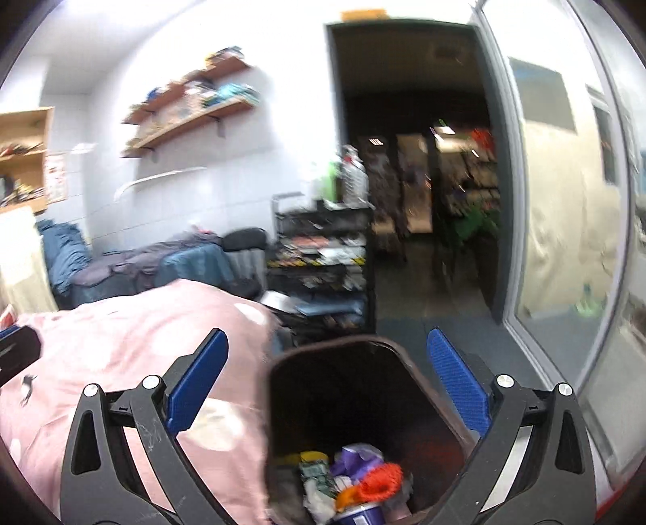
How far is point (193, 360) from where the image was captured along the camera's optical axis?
79 millimetres

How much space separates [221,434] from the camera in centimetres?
16.5

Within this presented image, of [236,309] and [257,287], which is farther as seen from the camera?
[257,287]

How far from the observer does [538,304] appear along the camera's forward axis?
45.80 inches

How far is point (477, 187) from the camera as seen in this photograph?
11.022ft

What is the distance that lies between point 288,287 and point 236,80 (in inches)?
54.43

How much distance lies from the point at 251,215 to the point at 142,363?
4.193 feet

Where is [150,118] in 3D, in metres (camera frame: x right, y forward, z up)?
(-1.451, 1.387, 1.167)

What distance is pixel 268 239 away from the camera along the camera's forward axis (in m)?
1.360

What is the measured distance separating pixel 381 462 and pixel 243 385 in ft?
0.915

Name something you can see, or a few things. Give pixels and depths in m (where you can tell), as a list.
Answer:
- glass partition (565, 201)
- black wire rack (323, 257)
- dark brown trash bin (364, 403): 0.396 m
- dark doorway (423, 181): 3.468 m

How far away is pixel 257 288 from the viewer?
1.217 m

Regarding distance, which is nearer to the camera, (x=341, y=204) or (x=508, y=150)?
(x=341, y=204)

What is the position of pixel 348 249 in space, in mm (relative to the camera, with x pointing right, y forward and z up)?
(62, 766, 37)

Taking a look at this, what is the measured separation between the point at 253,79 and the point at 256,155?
0.527m

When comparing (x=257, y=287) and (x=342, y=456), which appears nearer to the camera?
(x=342, y=456)

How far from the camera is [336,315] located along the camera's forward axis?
0.816m

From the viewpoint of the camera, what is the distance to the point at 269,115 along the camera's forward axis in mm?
1246
